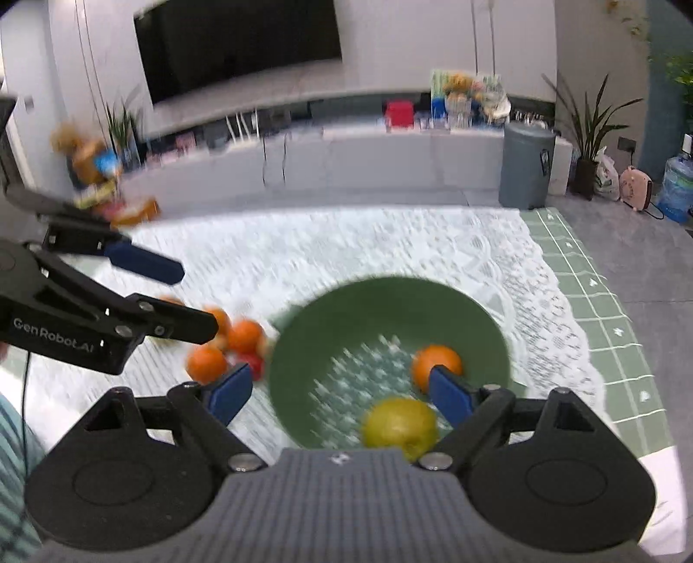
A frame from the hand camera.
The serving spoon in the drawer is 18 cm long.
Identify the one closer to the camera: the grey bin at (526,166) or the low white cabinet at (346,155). That's the grey bin.
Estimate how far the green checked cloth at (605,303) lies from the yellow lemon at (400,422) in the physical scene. Approximately 36.0 centimeters.
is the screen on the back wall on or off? looks off, it's dark
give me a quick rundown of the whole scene A black gripper with blue finger pads is over a table covered with a patterned white and green cloth. A green colander on the table holds fruit, with more fruit lying to its left. Behind are a low white counter, a bin, potted plants and a dark wall-mounted screen.
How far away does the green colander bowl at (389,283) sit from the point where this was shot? About 31.7 centimeters.
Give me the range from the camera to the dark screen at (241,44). I'd estimate 131.3 centimeters.
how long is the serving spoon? 18 cm
